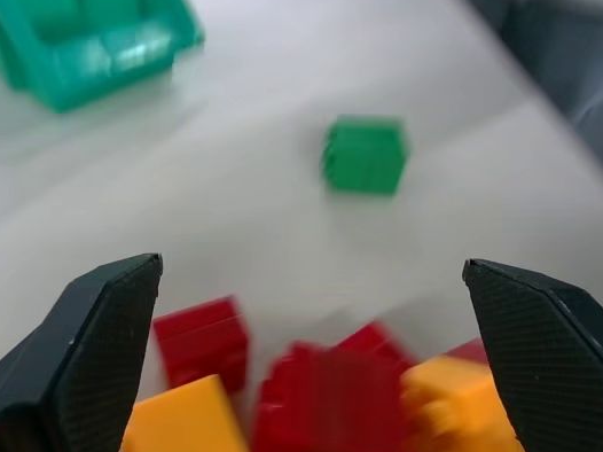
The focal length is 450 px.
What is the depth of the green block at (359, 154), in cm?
23.9
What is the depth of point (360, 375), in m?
0.14
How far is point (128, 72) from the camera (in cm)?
28.2
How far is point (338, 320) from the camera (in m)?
0.18
